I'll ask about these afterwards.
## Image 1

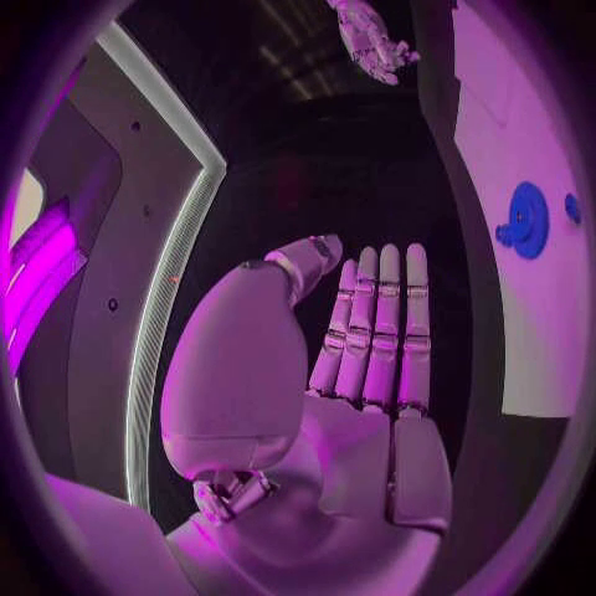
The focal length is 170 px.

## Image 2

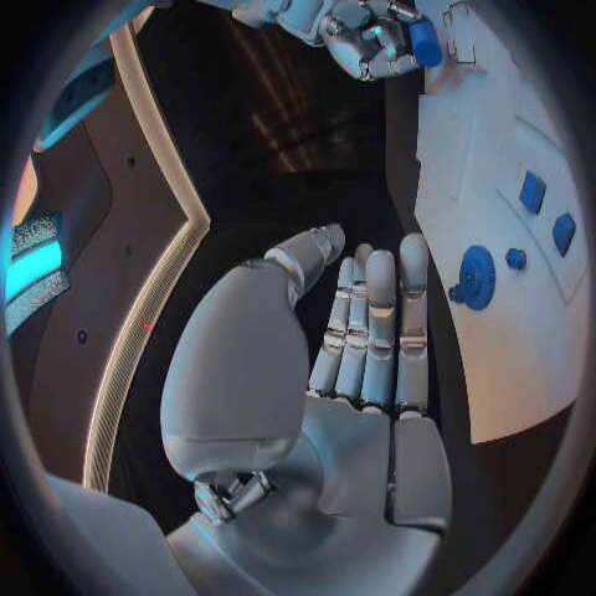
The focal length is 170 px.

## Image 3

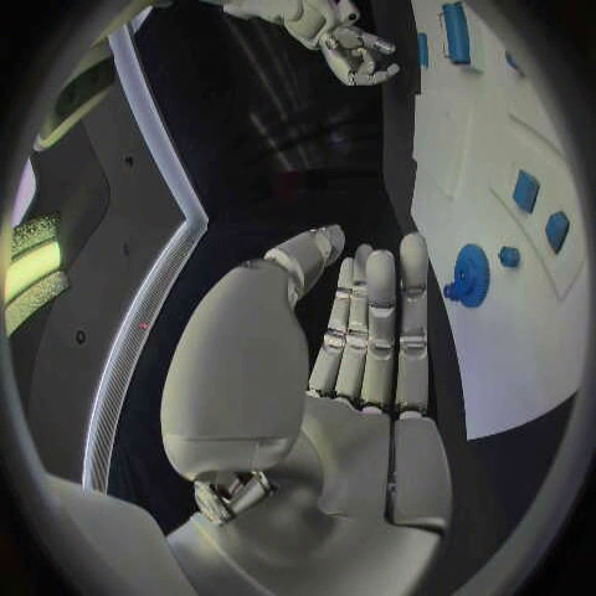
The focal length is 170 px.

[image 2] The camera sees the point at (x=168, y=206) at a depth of 120.3 cm.
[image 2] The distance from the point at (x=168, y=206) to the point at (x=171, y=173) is 27.5 cm.
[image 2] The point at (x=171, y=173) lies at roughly 116.2 cm from the camera.
